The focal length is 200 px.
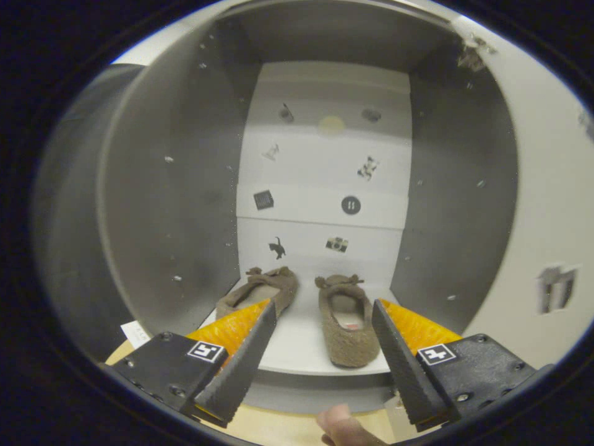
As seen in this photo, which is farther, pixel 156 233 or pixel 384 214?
pixel 384 214

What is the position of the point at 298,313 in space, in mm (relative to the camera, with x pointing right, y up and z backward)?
(-2, -174, -306)

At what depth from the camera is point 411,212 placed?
332 millimetres

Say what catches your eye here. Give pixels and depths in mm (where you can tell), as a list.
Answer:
- open shoe cabinet (170,204): 201 mm
- door (554,204)

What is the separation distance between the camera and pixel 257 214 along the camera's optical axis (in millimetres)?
393

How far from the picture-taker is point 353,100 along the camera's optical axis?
1.059 ft

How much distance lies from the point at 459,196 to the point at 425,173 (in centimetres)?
11.0

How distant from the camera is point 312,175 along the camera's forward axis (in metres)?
0.365

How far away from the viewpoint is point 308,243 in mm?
392

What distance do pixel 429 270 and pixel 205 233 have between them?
34.3 centimetres

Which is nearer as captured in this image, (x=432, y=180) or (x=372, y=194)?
(x=432, y=180)

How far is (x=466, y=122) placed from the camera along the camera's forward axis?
0.144m

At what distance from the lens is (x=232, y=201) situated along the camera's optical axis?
1.206 feet

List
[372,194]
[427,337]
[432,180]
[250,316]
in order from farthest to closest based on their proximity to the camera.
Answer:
[372,194] → [432,180] → [250,316] → [427,337]

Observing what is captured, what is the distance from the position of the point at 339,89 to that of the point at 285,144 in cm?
18.5

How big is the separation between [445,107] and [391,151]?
6.33 inches

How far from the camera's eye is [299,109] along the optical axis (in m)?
0.344

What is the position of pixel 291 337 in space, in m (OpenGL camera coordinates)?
(-0.015, -0.187, -0.240)
